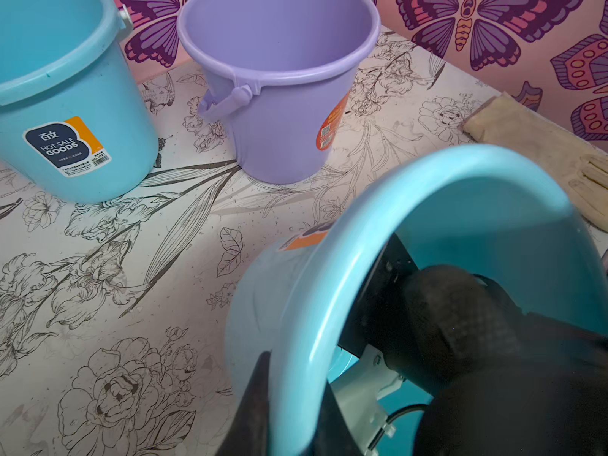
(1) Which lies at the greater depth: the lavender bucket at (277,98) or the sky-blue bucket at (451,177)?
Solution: Of the lavender bucket at (277,98) and the sky-blue bucket at (451,177), the more remote from the camera is the lavender bucket.
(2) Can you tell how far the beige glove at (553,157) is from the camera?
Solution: Along the camera's viewing axis, the beige glove at (553,157) is 42.9 centimeters out.
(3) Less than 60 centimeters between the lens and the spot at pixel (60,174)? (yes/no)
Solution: Yes
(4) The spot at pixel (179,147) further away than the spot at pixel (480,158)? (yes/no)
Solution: Yes
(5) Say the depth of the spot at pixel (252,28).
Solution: Measured from the camera, the spot at pixel (252,28) is 32.9 centimeters away.
